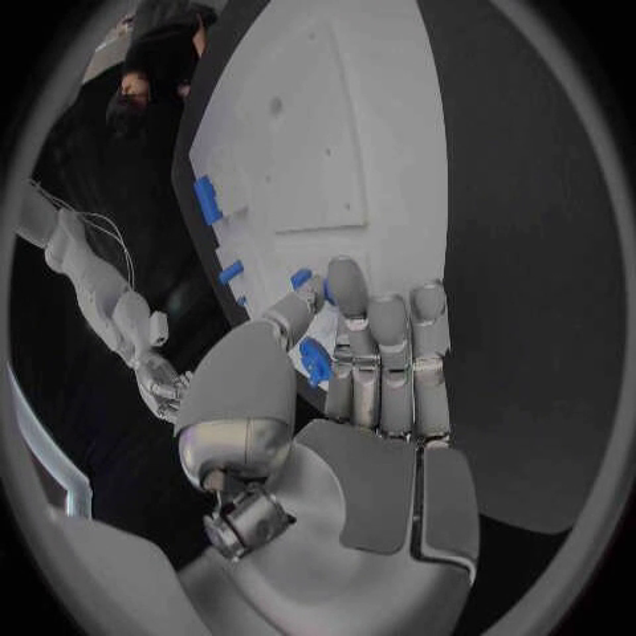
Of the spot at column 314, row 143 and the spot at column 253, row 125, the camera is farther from the spot at column 253, row 125.
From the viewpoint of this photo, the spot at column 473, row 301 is 0.09 m away.
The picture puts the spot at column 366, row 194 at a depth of 0.10 m.
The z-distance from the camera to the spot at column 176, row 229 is 0.61 m.
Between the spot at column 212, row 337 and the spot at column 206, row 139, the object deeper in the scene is the spot at column 212, row 337.
